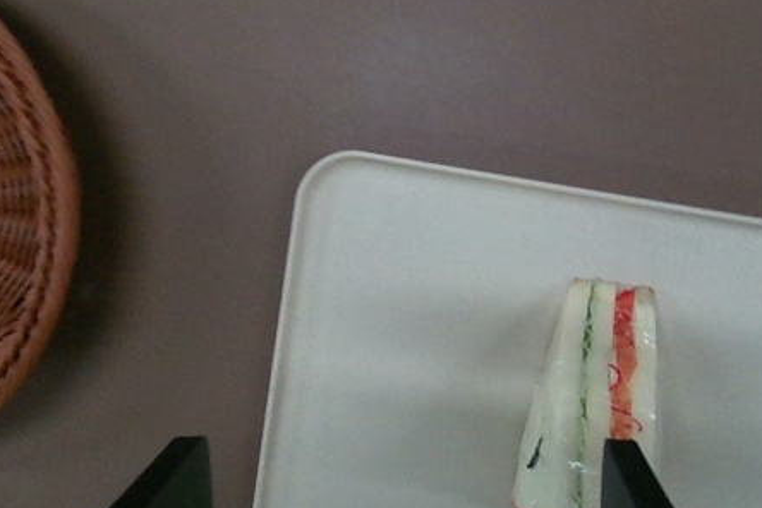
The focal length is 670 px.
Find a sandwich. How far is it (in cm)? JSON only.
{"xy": [596, 407], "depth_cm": 33.6}
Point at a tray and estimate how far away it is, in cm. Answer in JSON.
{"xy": [405, 330], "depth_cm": 39.2}
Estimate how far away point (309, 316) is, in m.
0.395
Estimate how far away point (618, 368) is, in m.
0.342
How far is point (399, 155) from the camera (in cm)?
38.5
